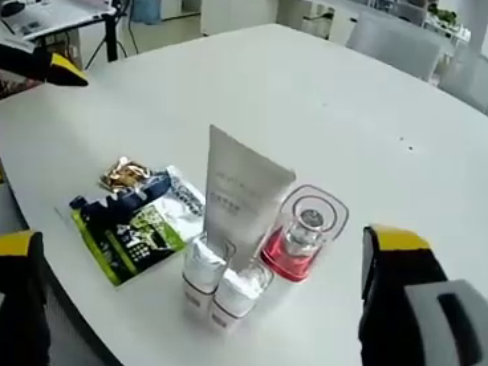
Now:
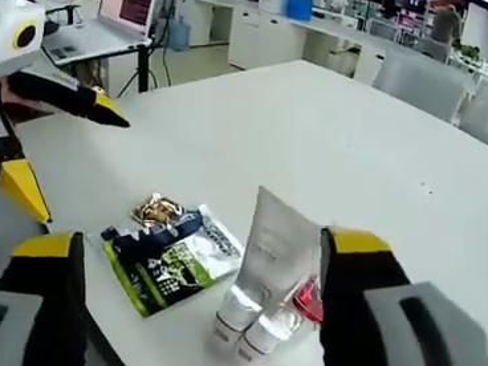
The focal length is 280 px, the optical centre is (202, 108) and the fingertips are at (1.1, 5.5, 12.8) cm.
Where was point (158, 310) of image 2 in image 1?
[130, 278]
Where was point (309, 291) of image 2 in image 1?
[277, 243]
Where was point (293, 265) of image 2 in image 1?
[258, 214]
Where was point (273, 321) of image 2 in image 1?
[242, 278]
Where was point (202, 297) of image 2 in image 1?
[173, 261]
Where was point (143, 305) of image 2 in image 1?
[114, 273]
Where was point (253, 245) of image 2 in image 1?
[212, 195]
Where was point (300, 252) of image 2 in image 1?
[265, 199]
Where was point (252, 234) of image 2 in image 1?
[209, 181]
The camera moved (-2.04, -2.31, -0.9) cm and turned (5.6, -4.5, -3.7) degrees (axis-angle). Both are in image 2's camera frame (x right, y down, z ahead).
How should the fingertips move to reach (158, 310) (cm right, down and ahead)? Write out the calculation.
Same point in image 1: (130, 278)
Lens distortion: too large to triangulate
Depth by eye ≈ 23.7 cm
Right of the camera ≈ -4.7 cm
Down from the camera ≈ 21.4 cm
From the fingertips = (right, down, depth) - fingertips = (-4.7, 21.4, 23.7) - (1.1, 5.5, 12.8) = (-5.8, 15.9, 10.9) cm
Between the fingers? no
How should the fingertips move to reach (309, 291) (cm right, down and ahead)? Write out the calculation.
Same point in image 1: (277, 243)
Lens distortion: too large to triangulate
Depth by eye ≈ 14.9 cm
Right of the camera ≈ 7.2 cm
Down from the camera ≈ 12.3 cm
From the fingertips = (right, down, depth) - fingertips = (7.2, 12.3, 14.9) - (1.1, 5.5, 12.8) = (6.1, 6.8, 2.1) cm
Between the fingers? no
